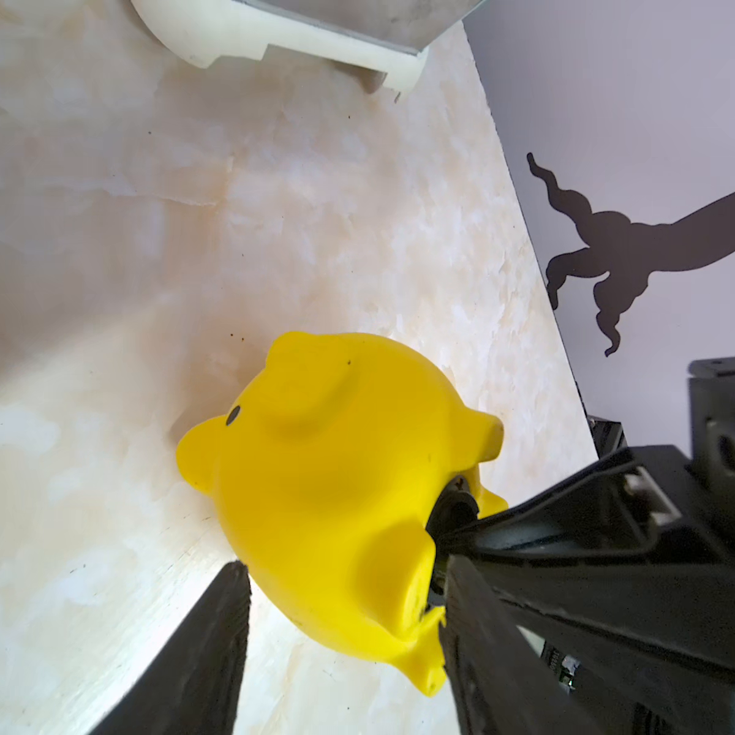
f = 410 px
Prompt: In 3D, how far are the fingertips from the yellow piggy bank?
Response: approx 2.0 cm

